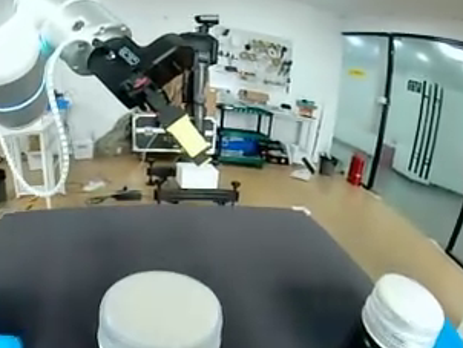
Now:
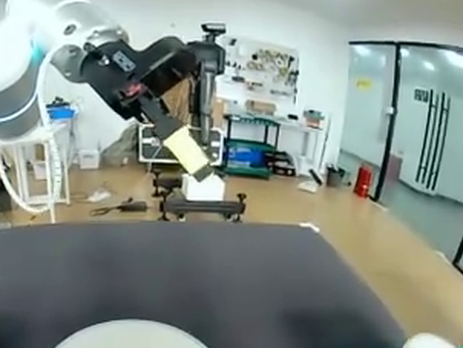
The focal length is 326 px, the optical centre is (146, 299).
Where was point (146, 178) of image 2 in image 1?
[140, 167]
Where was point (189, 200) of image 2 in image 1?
[183, 188]
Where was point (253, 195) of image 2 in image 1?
[247, 183]
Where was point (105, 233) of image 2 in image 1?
[105, 216]
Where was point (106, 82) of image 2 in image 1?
[112, 74]
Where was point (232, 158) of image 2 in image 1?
[225, 147]
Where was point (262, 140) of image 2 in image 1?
[255, 129]
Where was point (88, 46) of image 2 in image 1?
[96, 42]
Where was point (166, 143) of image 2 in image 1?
[169, 130]
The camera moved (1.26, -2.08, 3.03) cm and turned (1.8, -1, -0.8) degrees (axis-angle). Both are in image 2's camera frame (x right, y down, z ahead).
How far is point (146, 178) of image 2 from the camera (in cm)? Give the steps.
In image 1: (140, 167)
Lens distortion: too large to triangulate
Depth by eye: about 324.4 cm
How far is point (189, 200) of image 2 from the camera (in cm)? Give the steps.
In image 1: (183, 188)
Lens distortion: too large to triangulate
Depth by eye: about 233.0 cm
